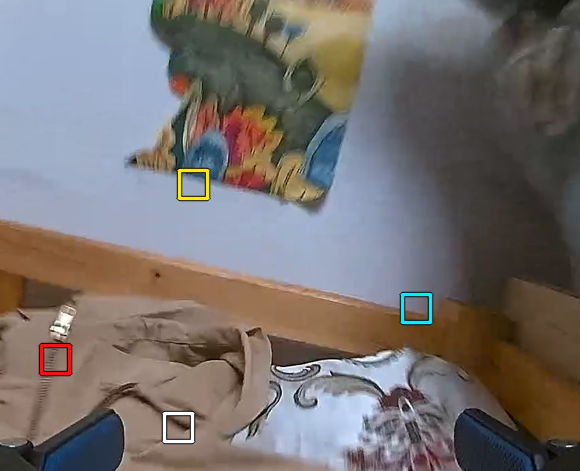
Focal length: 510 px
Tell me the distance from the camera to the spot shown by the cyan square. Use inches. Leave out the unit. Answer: 23.7
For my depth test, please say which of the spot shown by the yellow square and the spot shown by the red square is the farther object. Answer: spot shown by the yellow square
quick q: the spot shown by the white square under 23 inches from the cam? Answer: Yes.
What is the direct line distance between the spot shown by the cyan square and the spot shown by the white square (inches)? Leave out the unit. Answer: 13.2
